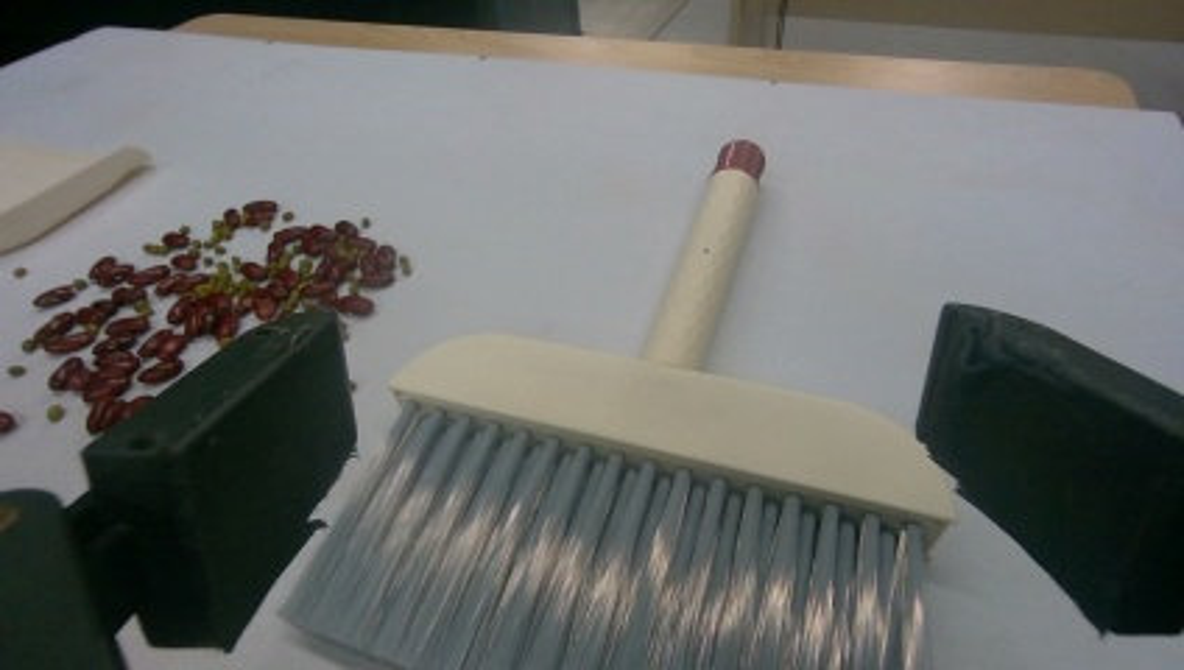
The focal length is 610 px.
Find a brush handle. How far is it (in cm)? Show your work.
Pixel: (679, 330)
Endpoints: (685, 246), (735, 266)
Apparent size = sqrt((735 - 685)^2 + (266 - 246)^2) = 54 px
True size: about 1.9 cm
Depth = focal length * true size / apparent size = 610 * 1.9 / 54 = 21.5 cm
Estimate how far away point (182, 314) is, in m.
0.251
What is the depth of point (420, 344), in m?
0.230
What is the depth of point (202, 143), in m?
0.369
